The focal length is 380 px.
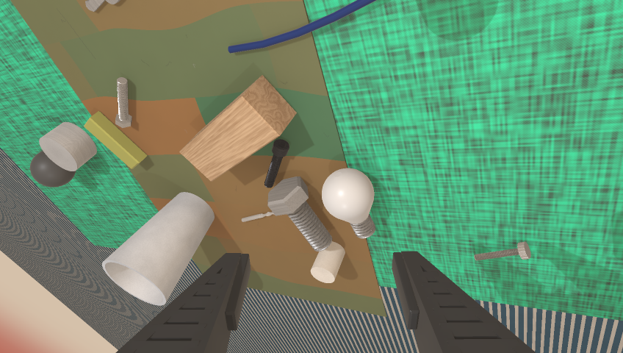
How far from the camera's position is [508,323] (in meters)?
1.573

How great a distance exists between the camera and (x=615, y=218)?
233 millimetres

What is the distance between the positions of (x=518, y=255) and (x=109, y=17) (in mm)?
347

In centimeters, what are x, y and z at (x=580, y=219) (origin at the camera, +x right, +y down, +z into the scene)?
(17.1, 2.7, 24.3)

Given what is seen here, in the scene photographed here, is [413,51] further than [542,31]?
Yes

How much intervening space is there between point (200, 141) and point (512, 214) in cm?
22.7

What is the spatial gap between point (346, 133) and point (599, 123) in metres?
0.143

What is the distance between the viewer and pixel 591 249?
0.838ft

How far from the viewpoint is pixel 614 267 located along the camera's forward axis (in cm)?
25.8

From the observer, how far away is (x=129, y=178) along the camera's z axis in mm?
423

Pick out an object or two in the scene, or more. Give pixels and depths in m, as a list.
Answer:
- bulb [350, 199]: 0.259 m
- cap [328, 263]: 0.339 m
- block [239, 129]: 0.259 m
- bolt [276, 160]: 0.297 m

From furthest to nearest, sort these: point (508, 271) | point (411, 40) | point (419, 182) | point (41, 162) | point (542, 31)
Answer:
point (41, 162), point (508, 271), point (419, 182), point (411, 40), point (542, 31)

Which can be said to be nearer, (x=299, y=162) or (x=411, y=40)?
(x=411, y=40)

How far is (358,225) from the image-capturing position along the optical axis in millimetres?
285

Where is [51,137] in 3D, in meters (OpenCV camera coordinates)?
(-0.255, -0.039, 0.376)

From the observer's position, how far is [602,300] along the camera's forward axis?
0.922 ft

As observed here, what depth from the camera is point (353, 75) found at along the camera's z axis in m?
0.236

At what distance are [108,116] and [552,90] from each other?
0.354 m
